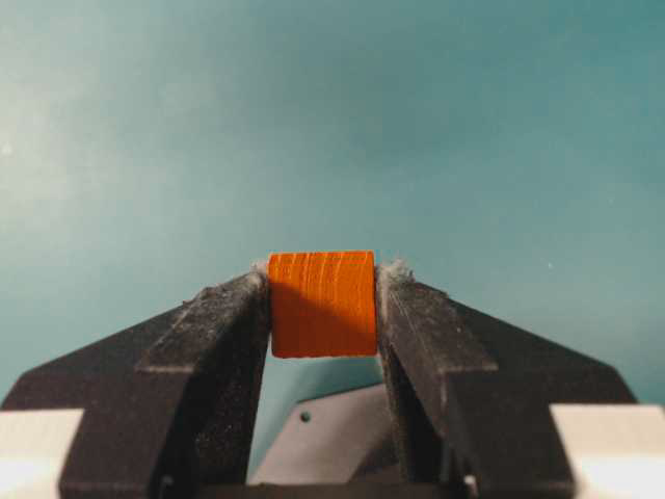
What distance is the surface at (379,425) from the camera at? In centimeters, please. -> 32.2 cm
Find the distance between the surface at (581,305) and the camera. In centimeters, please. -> 31.2 cm
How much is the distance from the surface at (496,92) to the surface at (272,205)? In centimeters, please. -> 12.0 cm
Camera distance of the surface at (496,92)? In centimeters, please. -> 32.2 cm
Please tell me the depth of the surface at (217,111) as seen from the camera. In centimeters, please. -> 33.9 cm
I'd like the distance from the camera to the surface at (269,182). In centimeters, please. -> 33.3 cm
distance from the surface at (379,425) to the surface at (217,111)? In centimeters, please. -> 17.4 cm
